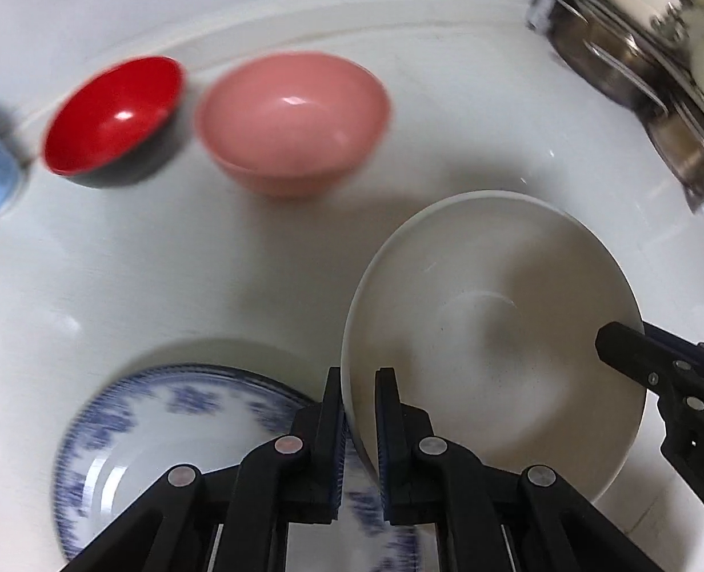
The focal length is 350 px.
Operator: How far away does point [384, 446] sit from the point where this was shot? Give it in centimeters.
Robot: That's 7.5 centimeters.
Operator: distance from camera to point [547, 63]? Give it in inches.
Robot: Close to 14.1 inches.
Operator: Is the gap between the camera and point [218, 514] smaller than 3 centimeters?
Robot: no
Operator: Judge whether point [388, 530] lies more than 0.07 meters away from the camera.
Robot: yes
